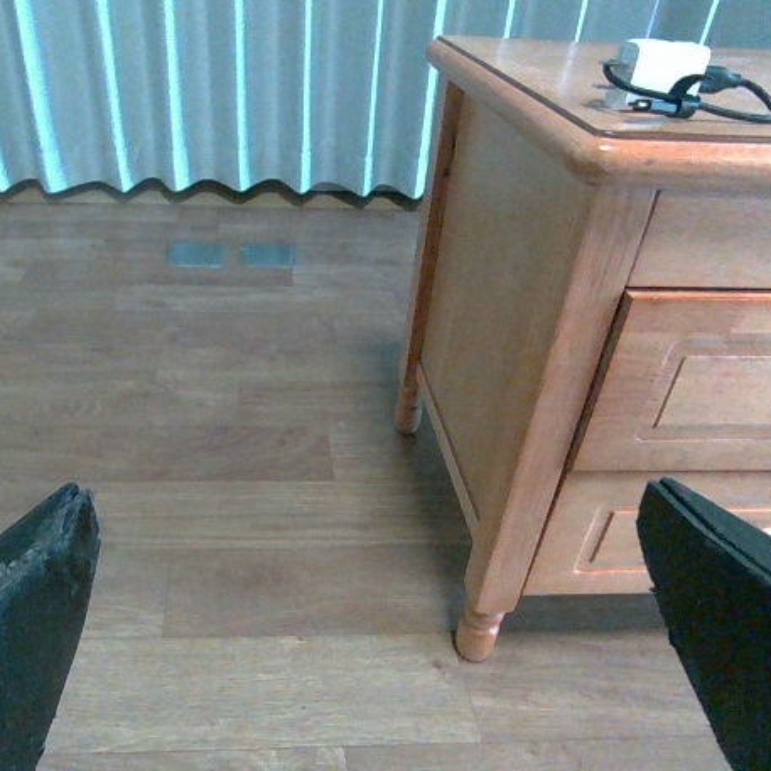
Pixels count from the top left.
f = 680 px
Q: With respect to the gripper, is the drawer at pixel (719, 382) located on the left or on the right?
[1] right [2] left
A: [1]
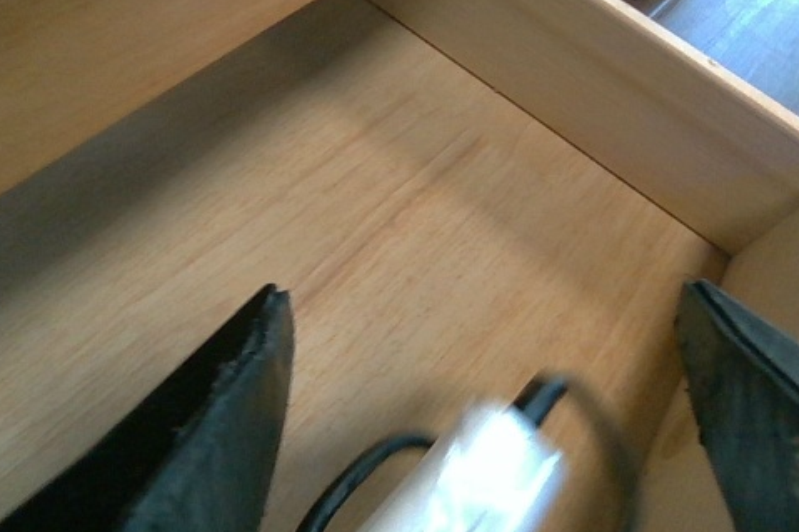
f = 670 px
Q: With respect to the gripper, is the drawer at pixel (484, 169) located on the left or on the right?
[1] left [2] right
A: [2]
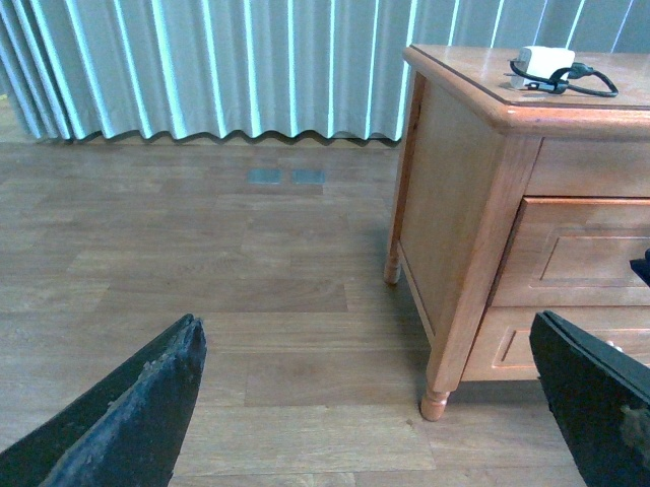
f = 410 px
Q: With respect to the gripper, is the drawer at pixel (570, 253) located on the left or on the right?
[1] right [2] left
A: [1]
